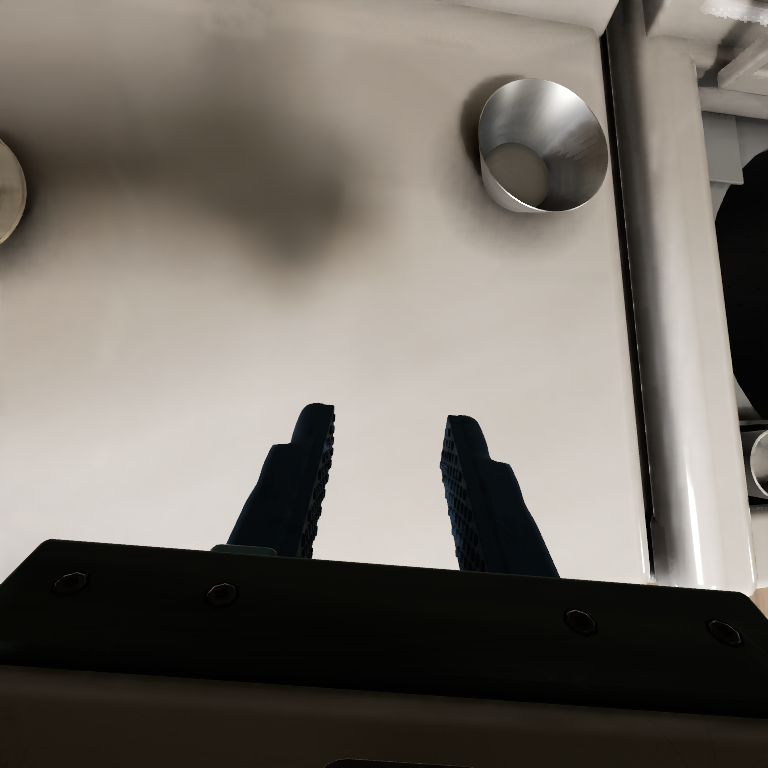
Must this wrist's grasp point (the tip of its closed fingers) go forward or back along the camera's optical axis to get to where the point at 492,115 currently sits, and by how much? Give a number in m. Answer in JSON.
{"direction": "forward", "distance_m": 0.248}

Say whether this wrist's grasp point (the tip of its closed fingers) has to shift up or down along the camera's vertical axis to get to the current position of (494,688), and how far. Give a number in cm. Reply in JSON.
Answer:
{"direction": "down", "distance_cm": 1.9}

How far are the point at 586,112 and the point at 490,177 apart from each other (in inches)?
4.46

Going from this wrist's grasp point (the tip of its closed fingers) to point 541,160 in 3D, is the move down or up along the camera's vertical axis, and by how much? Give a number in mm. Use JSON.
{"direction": "up", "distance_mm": 231}

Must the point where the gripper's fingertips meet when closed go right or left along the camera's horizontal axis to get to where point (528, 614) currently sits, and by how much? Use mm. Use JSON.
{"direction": "right", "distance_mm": 19}

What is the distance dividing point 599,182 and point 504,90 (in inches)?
4.40

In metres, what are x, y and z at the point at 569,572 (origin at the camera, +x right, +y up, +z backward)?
(0.160, -0.162, -0.410)

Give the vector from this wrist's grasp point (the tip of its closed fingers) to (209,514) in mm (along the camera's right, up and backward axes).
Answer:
(-132, -80, -192)

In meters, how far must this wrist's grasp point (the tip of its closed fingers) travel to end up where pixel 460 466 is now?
0.04

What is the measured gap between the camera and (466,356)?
0.41 m

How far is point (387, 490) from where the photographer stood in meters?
0.39

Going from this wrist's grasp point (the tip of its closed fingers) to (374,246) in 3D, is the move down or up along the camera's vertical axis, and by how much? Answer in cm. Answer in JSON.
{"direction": "up", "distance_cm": 13.6}

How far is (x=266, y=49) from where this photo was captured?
411 millimetres

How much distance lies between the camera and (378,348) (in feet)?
1.31

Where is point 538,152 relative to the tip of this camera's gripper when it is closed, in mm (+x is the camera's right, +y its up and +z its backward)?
(145, 238, -290)

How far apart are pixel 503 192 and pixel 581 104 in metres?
0.12

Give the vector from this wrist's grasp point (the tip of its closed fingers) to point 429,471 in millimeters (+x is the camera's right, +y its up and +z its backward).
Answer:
(36, -55, -232)

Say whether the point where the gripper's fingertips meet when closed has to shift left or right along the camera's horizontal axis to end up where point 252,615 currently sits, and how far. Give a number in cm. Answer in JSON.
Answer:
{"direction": "left", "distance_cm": 1.9}

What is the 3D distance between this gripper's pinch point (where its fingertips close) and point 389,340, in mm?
245

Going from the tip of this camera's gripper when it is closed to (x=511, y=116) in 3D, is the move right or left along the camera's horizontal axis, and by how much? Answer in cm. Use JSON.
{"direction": "right", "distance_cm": 11.3}
